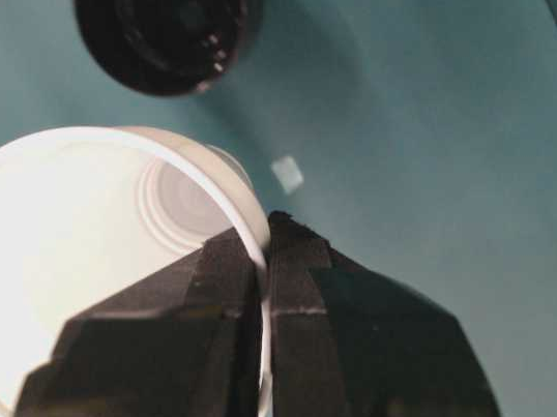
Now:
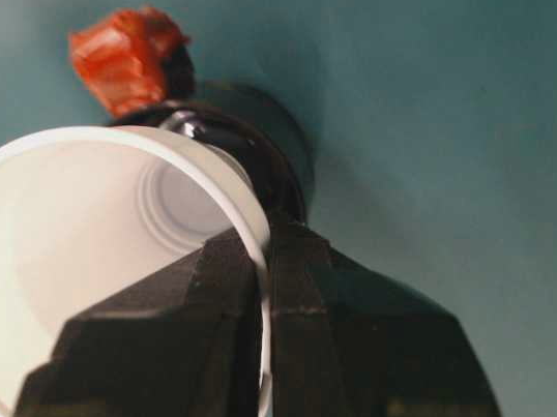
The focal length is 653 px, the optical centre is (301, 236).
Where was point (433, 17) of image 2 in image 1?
out of view
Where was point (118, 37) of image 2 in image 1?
out of view
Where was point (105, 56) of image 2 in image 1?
out of view
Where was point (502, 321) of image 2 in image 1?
[427, 133]
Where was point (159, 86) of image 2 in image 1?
out of view
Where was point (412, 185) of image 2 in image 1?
[349, 24]
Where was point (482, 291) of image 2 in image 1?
[409, 108]
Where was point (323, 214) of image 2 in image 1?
[283, 51]
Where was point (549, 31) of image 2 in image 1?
out of view
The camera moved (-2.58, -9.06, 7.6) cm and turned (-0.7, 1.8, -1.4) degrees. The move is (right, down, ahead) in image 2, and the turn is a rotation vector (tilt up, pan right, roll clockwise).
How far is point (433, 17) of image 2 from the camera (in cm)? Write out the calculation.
Same point in image 1: out of view, so can't triangulate
Depth ≈ 22.9 cm
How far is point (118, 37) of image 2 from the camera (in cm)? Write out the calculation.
Same point in image 1: out of view, so can't triangulate
Depth ≈ 17.4 cm
